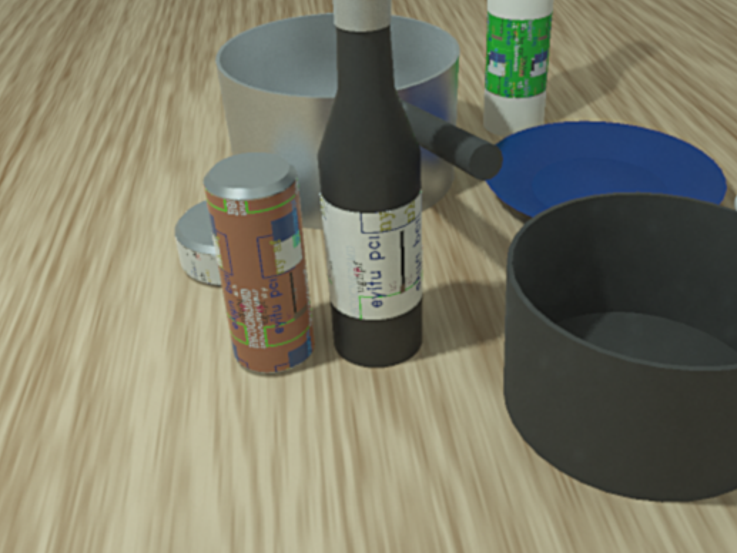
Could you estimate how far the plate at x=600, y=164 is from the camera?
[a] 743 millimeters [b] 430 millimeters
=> a
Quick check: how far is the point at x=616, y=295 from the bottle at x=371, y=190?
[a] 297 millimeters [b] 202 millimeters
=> b
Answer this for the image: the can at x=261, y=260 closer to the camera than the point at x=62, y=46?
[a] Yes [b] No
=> a
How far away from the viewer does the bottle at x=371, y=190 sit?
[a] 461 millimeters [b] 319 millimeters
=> a
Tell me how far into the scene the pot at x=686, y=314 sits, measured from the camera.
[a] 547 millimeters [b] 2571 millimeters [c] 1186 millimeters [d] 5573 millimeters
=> a
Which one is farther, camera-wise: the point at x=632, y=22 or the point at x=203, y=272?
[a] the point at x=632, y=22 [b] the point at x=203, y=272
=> a
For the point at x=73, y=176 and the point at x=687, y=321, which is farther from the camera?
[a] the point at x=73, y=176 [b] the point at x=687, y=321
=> a
